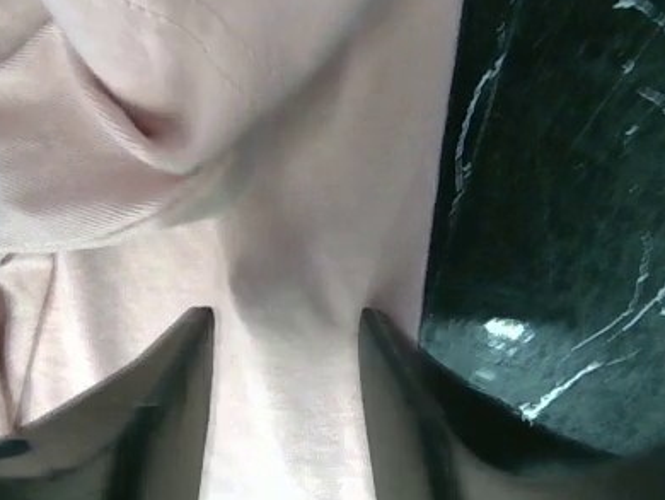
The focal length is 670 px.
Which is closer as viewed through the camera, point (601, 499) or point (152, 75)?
point (601, 499)

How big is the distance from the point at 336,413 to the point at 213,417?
0.038 meters

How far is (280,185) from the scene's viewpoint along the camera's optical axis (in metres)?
0.138

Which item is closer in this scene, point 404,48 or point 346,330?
point 404,48

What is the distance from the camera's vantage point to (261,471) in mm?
180

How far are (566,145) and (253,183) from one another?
6.1cm

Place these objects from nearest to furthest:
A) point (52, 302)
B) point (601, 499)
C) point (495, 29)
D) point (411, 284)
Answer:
1. point (601, 499)
2. point (495, 29)
3. point (411, 284)
4. point (52, 302)

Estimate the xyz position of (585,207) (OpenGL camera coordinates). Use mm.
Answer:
(47, 8, -127)

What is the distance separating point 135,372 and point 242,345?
59mm

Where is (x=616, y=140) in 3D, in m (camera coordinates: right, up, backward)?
(0.050, 0.019, -0.120)

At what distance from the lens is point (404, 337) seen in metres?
0.127

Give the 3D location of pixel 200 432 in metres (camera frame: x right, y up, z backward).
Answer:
(-0.027, -0.038, -0.138)

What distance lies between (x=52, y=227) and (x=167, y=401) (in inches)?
2.19

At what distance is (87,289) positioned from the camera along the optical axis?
0.164m

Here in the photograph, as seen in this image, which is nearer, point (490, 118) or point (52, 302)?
point (490, 118)

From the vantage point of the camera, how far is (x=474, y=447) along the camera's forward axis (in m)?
0.076

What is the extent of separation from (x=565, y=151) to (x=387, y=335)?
0.047 metres

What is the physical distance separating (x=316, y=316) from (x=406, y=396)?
0.182ft

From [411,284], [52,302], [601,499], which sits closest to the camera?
[601,499]

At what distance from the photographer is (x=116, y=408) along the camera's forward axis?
8.9cm

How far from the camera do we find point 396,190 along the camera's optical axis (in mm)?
134

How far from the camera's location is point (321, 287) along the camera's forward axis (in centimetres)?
14.9

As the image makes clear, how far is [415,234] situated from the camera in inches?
5.44
